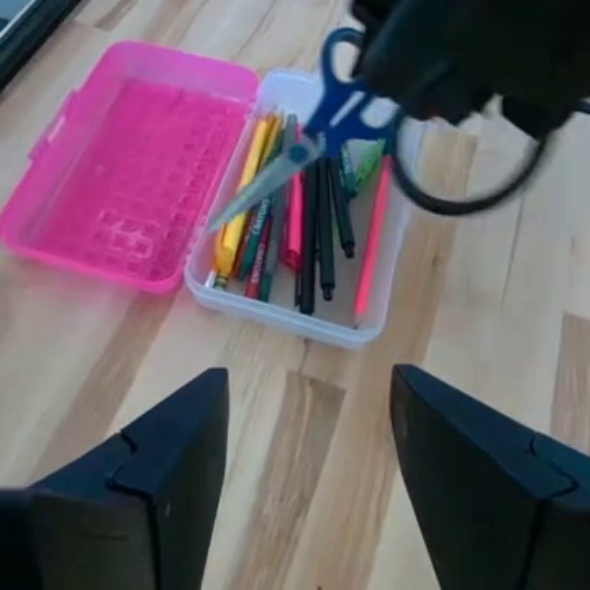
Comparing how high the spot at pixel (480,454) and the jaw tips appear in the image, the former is lower.
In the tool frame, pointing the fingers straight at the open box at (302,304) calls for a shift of 1.5 centimeters to the right and 7.0 centimeters down.
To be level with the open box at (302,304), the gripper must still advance 24.3 centimeters.
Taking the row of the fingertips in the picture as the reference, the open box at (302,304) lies above it.
